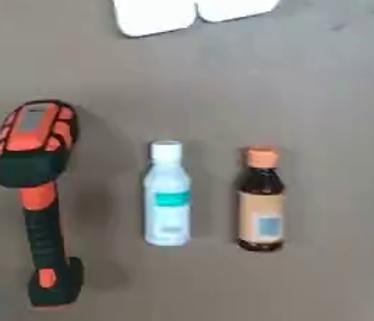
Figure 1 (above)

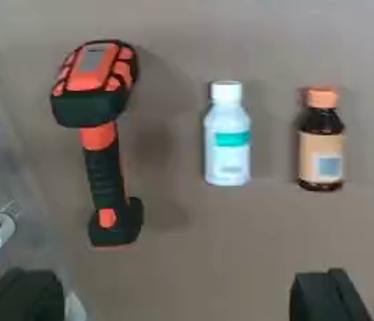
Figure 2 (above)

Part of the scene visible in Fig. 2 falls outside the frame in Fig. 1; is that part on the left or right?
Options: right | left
left
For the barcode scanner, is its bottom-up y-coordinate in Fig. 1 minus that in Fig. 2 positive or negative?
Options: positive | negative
negative
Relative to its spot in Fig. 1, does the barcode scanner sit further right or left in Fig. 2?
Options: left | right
right
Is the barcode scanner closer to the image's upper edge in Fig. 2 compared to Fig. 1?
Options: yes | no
yes
